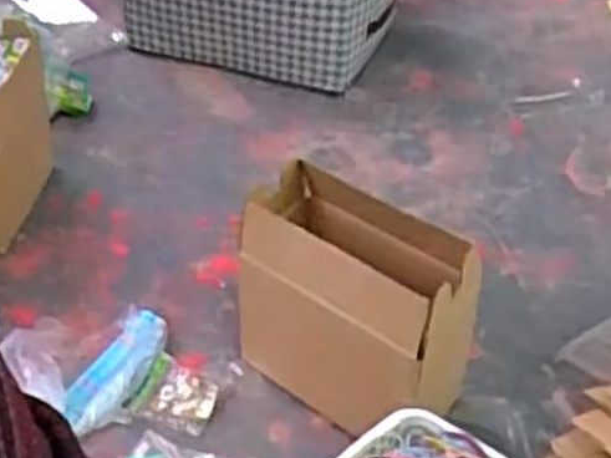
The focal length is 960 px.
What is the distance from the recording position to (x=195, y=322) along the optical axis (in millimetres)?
1143

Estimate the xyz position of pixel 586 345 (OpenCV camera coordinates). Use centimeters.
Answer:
(31.1, 12.9, 109.2)

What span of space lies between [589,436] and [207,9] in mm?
1055

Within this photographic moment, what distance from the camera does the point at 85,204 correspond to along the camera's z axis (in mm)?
1444

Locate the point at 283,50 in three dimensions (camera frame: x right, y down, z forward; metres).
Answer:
(-0.040, -0.312, 1.683)

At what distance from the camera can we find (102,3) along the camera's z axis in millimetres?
1903

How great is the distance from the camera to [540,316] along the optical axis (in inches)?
46.04

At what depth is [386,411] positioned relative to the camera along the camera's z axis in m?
0.967

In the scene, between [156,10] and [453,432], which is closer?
[453,432]

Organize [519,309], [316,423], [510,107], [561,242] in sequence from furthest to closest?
[510,107], [561,242], [519,309], [316,423]

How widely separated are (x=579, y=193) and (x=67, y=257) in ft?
2.304

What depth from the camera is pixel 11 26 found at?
1342 millimetres

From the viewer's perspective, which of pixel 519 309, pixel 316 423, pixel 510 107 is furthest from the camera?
pixel 510 107

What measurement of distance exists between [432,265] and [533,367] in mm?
206

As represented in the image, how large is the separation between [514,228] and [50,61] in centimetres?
82.0

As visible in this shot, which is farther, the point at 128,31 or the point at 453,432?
the point at 128,31

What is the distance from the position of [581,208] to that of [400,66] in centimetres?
48.6

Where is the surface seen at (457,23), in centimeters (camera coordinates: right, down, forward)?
(27.8, -37.9, 179.3)

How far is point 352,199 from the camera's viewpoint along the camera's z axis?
101.7 centimetres

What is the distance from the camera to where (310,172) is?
1030mm

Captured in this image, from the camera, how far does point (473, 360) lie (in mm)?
1134

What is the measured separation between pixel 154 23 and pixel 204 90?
0.760 ft

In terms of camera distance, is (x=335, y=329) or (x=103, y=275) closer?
(x=335, y=329)
